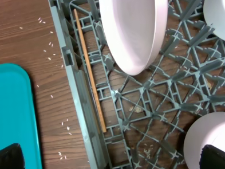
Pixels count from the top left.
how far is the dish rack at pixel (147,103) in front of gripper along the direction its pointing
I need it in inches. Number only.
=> 8.8
